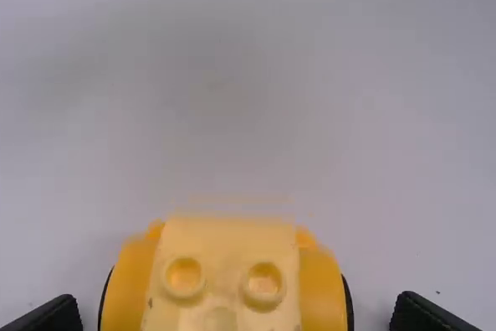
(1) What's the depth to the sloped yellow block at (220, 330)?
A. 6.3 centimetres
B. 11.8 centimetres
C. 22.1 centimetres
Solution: A
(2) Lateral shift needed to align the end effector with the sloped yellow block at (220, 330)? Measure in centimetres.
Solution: left 0.3 centimetres
